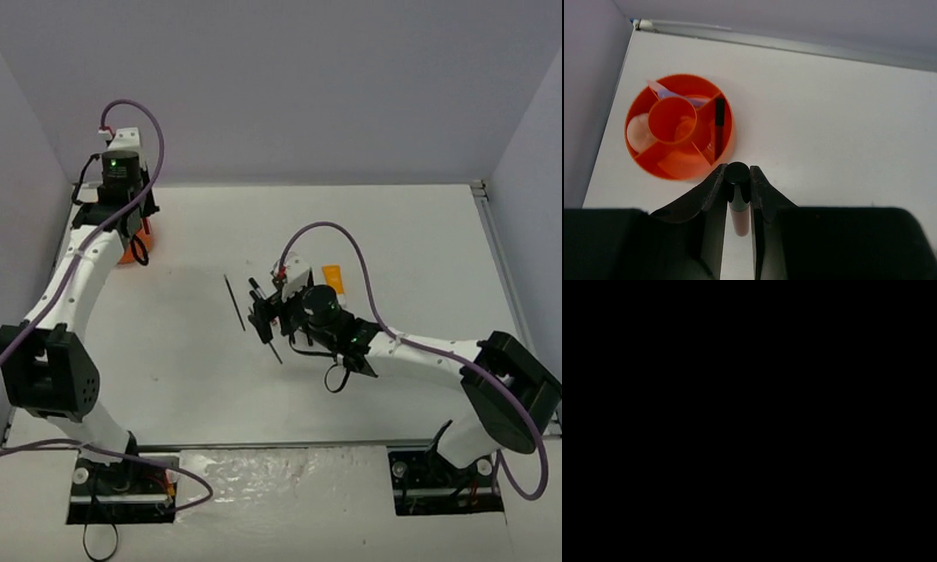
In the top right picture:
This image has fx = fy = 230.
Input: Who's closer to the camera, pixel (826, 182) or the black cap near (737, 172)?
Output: the black cap near (737, 172)
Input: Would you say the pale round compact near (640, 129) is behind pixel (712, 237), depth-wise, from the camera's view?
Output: yes
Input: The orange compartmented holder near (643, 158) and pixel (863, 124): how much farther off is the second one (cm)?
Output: 8.9 centimetres
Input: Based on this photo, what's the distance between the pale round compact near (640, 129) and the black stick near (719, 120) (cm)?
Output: 10.9 centimetres
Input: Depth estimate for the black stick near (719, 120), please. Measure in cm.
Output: 32.1 centimetres
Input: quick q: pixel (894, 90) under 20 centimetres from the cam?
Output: no
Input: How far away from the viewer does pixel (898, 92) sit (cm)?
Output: 40.5 centimetres
